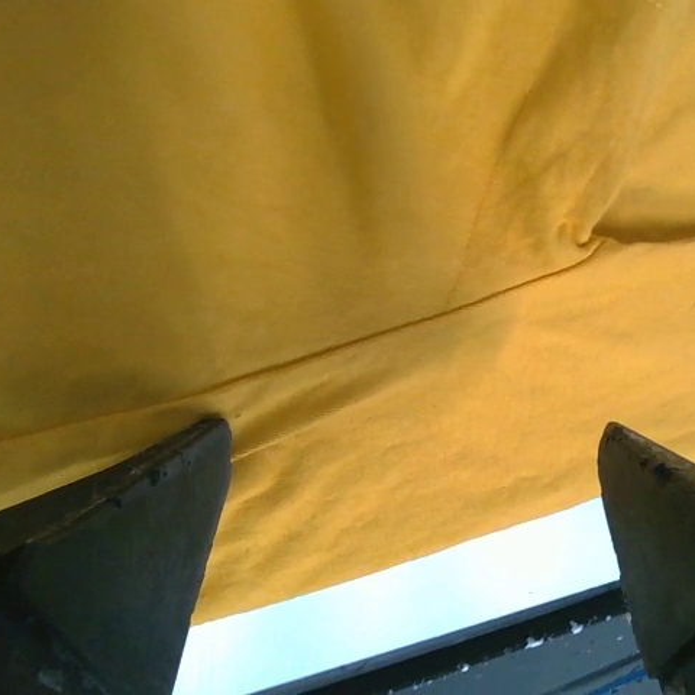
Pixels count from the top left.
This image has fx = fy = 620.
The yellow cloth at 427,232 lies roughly 2 inches from the fingertips.
